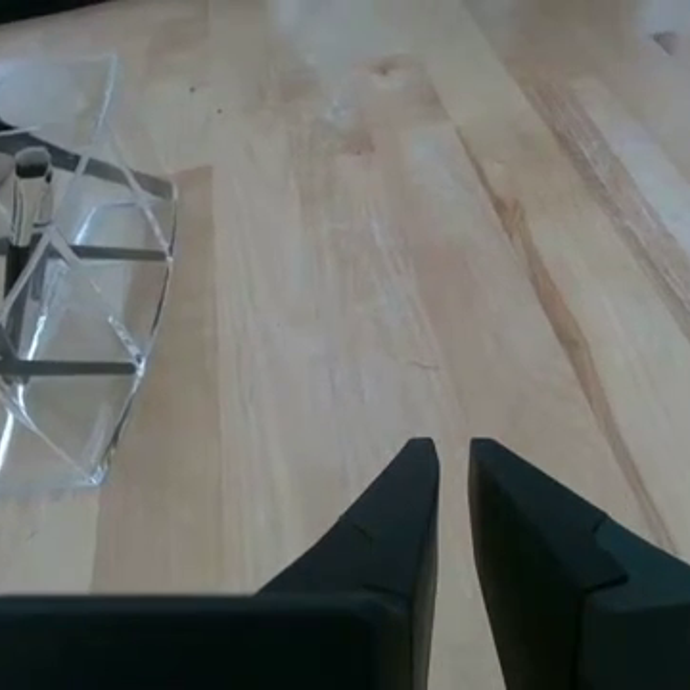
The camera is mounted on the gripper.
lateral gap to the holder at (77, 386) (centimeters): 15 left
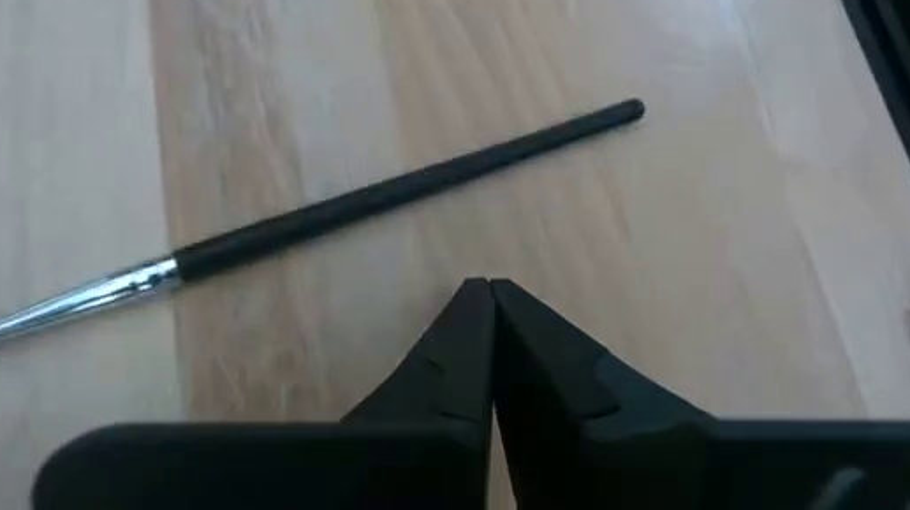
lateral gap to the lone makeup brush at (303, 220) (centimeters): 3 left
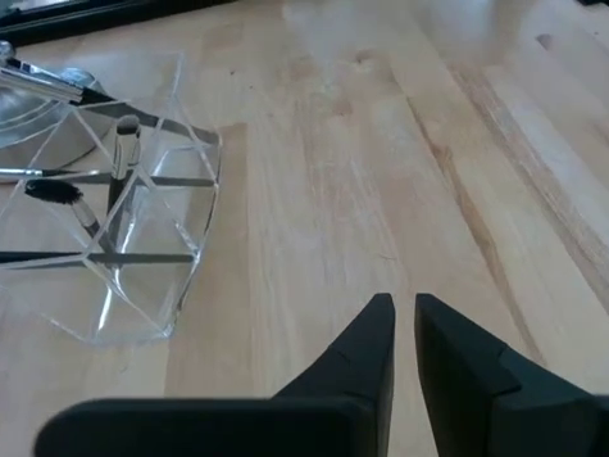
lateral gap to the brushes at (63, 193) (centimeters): 11 left
